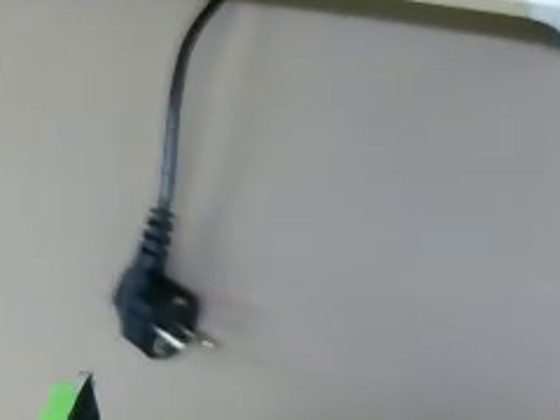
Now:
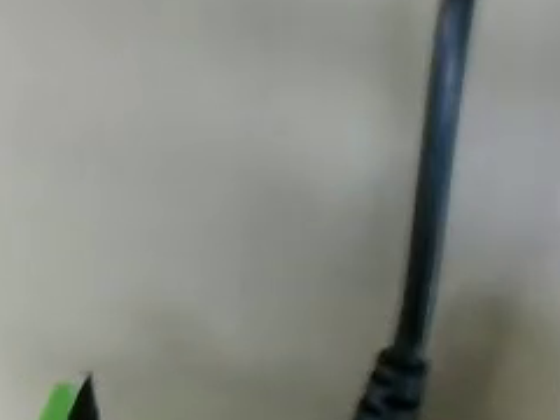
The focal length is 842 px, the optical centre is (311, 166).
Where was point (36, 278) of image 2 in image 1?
[28, 204]
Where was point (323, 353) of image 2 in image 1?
[140, 228]
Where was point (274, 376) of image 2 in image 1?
[119, 240]
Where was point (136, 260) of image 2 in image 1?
[69, 192]
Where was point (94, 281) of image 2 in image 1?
[51, 203]
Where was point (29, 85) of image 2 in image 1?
[35, 122]
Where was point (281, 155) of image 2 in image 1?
[130, 144]
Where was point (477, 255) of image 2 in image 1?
[204, 181]
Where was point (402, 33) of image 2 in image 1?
[180, 92]
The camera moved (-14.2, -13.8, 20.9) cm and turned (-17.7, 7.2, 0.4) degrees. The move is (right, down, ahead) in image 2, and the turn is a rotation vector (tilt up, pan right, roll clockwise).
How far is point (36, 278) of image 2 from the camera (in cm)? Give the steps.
Match in image 1: (28, 204)
Lens distortion: too large to triangulate
Estimated depth ≈ 19.9 cm
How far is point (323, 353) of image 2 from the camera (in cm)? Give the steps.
Match in image 1: (140, 228)
Lens distortion: small
Corrected for the turn = (140, 228) rotated by (17.7, -7.2, -0.4) degrees = (19, -37)
Disparity in y = -37 - 353 = -390 px
Pixels from centre = -37 - 166 = -203 px
Depth = (focal length × move down - pixels from centre × move ahead) / disparity = (842 × (-13.8) - (-203) × 20.9) / (-390) = (-11619.6 - (-4242.7)) / (-390) = -7376.9 / (-390) = 18.9 cm
